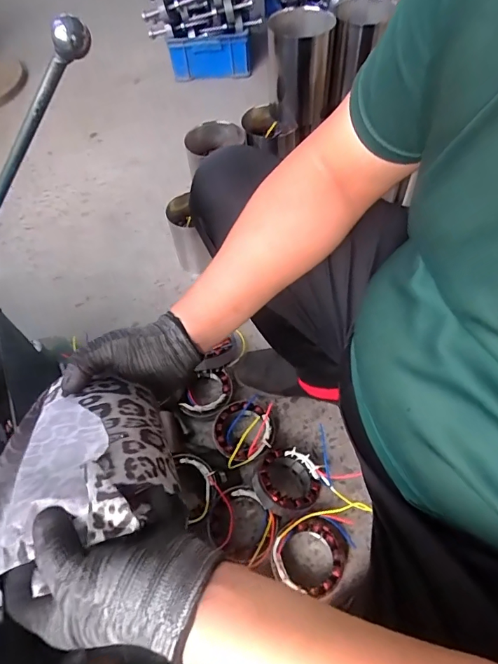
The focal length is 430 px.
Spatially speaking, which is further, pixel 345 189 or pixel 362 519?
pixel 362 519

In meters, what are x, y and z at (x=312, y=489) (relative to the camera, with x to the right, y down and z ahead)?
(0.110, 0.275, 0.746)

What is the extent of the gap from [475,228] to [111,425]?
12.55 inches

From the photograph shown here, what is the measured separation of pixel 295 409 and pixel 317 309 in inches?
14.40

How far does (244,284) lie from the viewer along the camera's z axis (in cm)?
44.8

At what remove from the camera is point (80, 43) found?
334 millimetres

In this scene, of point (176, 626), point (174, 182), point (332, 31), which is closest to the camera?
point (176, 626)

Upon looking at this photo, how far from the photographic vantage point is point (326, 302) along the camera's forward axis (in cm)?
54.0

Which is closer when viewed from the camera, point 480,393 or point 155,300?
point 480,393

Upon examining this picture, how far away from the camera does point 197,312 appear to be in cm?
44.5

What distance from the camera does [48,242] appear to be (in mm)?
1169

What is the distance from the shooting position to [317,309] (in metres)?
0.549

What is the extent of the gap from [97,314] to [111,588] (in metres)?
0.825

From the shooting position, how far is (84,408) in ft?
1.249

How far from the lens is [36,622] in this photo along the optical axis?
289 millimetres

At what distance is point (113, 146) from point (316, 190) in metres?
1.252

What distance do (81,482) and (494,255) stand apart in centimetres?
32.2

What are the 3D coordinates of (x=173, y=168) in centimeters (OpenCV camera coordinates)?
(-27.4, -59.1, 154.2)

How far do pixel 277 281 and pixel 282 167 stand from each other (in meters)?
0.120

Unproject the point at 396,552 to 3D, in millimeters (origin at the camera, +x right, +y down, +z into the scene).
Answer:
(143, 214, 414)

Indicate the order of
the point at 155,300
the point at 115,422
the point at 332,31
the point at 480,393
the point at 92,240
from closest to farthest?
the point at 480,393
the point at 115,422
the point at 332,31
the point at 155,300
the point at 92,240

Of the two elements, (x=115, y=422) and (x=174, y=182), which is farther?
(x=174, y=182)

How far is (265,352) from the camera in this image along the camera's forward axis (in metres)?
0.894
